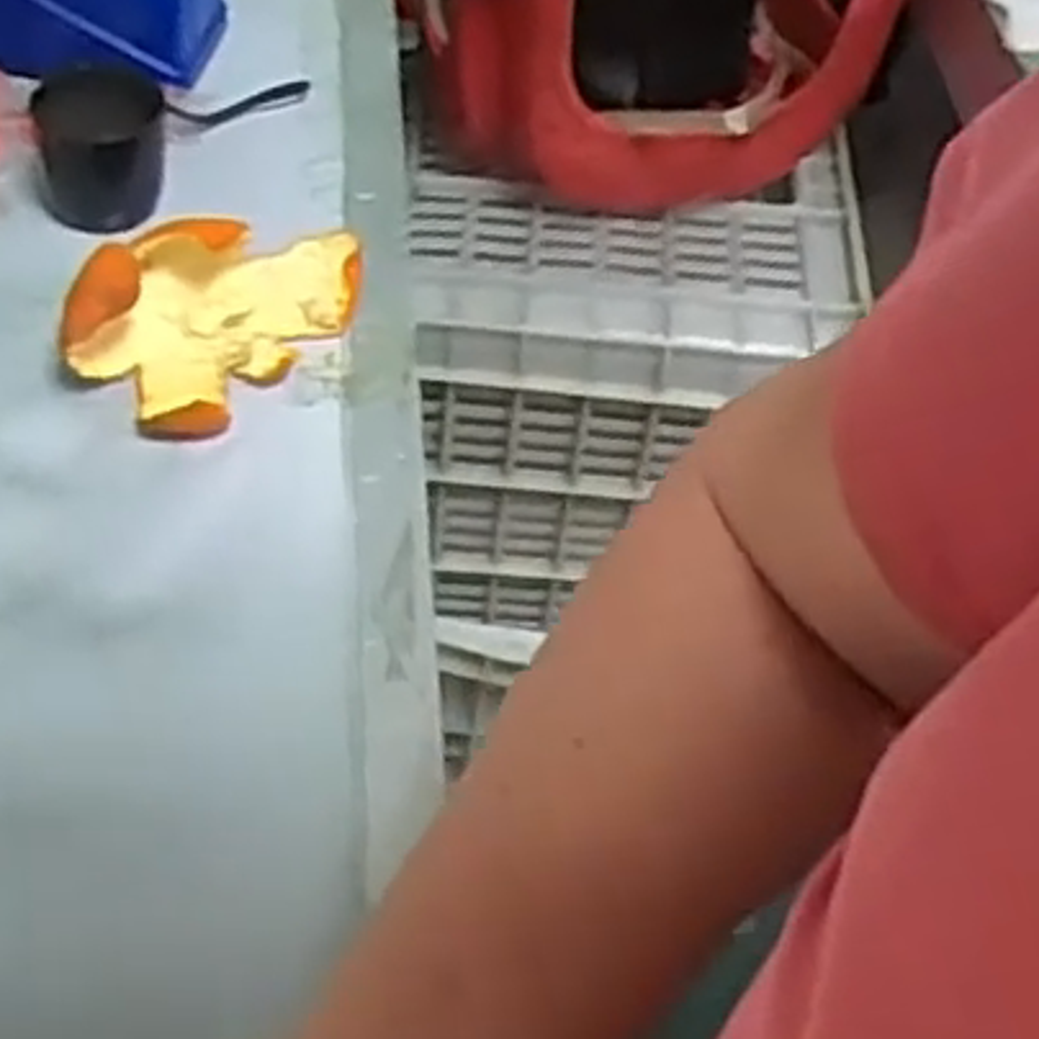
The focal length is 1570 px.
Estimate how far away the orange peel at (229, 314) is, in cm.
57.7
